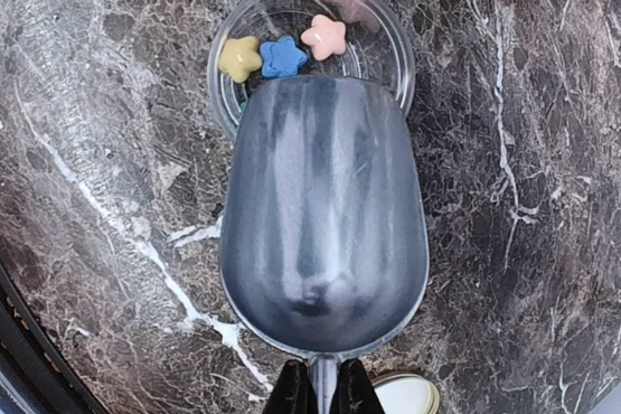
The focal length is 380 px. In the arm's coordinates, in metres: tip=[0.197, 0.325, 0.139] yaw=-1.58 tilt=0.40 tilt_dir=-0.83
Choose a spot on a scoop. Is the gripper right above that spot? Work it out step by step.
Scoop: at (310, 298)
Spot straight below the gripper: (321, 375)
Error right in the picture ~ 0.000 m
Error up in the picture ~ 0.020 m
Picture right, in the arm's axes = (cos(yaw), sin(yaw)) = (cos(-1.58), sin(-1.58)) = (-0.009, -1.000)
Picture up, in the arm's axes = (-sin(yaw), cos(yaw)) = (1.000, -0.009)
Move = error right * picture right + error up * picture up = 0.000 * (-0.009, -1.000) + 0.020 * (1.000, -0.009) = (0.020, 0.000) m
Goal = tip + move = (0.197, 0.325) + (0.020, 0.000) = (0.217, 0.325) m
Distance to move = sqrt(0.020**2 + 0.000**2) = 0.02000 m
Lined up (within 0.02 m)? 0.02000 >= 0.02, so no
